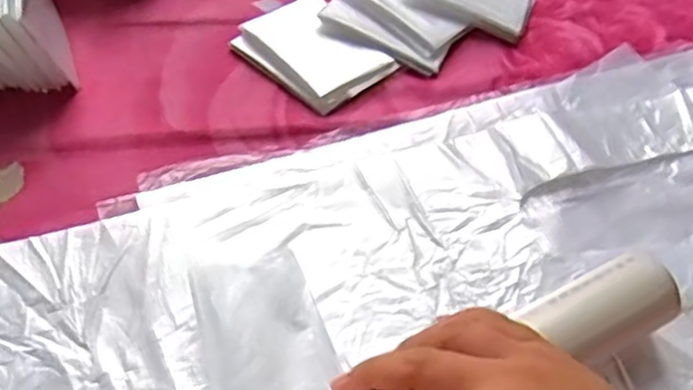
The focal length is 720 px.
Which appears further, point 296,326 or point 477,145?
point 477,145

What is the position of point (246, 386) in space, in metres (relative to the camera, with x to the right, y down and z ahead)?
(-0.046, 0.087, 0.326)

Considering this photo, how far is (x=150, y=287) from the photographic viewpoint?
0.353 m

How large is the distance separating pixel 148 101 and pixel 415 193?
0.171 metres

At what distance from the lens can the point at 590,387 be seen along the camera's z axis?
271 millimetres

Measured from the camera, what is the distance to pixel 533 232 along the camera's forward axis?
1.283 ft

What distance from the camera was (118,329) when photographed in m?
0.340

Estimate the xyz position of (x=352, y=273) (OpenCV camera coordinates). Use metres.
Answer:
(0.003, 0.041, 0.375)

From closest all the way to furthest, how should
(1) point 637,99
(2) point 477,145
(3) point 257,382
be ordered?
(3) point 257,382, (2) point 477,145, (1) point 637,99

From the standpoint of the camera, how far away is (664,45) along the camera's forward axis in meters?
0.502

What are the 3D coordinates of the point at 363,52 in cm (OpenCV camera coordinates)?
(1.1, -9.1, 46.4)

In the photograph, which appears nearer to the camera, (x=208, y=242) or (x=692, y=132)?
(x=208, y=242)

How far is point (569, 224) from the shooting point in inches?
15.66

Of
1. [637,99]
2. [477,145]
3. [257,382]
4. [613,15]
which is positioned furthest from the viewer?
[613,15]

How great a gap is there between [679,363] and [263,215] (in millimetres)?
223

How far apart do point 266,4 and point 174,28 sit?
0.065 m

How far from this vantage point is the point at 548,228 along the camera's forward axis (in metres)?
0.394

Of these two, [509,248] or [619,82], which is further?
[619,82]

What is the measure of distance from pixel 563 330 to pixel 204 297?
0.166m

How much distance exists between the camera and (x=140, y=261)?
0.362 m

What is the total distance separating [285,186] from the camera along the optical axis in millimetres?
404

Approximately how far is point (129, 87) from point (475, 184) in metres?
0.217

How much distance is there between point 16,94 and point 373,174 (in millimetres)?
217
